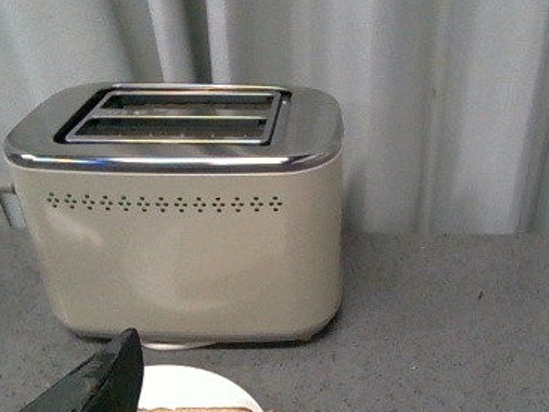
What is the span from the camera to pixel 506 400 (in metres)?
0.434

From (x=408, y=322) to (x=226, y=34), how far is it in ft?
1.044

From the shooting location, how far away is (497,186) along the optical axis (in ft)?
2.041

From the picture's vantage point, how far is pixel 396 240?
63.6 cm

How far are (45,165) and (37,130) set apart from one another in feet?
0.171

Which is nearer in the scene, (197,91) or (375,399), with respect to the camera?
(375,399)

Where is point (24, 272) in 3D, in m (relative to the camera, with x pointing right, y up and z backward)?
(-0.251, -0.068, -0.620)

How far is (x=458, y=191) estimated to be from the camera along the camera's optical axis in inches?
25.86

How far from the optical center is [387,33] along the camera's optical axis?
562mm

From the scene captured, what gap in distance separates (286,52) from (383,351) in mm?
319

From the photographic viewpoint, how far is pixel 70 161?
420mm

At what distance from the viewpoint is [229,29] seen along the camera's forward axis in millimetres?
574

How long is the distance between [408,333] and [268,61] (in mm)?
308

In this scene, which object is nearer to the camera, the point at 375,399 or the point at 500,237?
the point at 375,399

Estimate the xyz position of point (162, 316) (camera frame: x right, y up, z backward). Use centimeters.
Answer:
(-8.9, -8.9, -48.6)

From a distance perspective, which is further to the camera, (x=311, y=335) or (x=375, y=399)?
(x=311, y=335)

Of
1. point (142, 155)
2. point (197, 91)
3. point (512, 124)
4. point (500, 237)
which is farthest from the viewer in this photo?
point (500, 237)

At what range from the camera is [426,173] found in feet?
2.177

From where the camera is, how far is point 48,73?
59.6 centimetres

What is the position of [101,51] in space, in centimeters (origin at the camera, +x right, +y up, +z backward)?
(-16.4, 14.8, -58.4)

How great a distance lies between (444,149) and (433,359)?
10.21 inches

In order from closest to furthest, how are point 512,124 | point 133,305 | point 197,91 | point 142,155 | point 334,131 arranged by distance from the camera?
point 142,155, point 334,131, point 133,305, point 197,91, point 512,124
